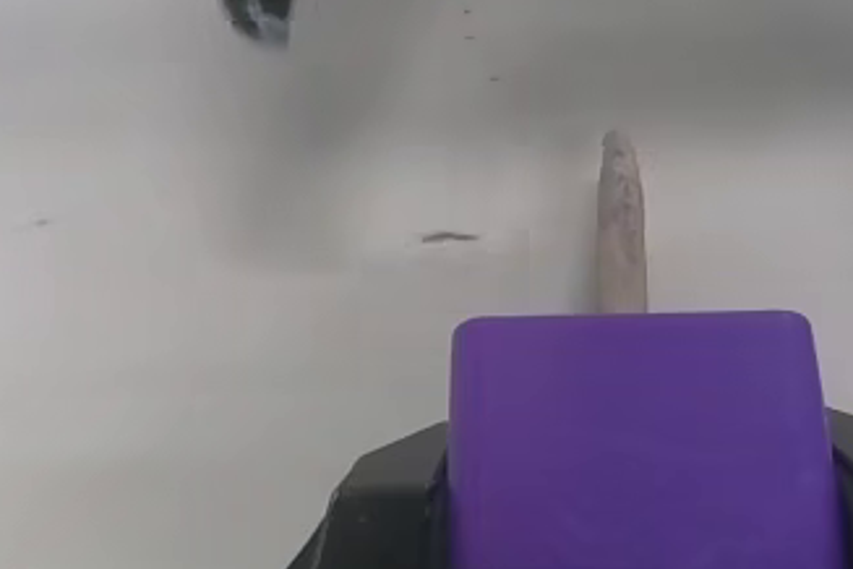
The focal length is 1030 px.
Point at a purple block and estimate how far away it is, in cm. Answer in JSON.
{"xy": [648, 515], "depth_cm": 7.4}
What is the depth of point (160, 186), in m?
0.122
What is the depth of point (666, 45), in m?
0.133
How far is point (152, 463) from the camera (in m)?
0.104
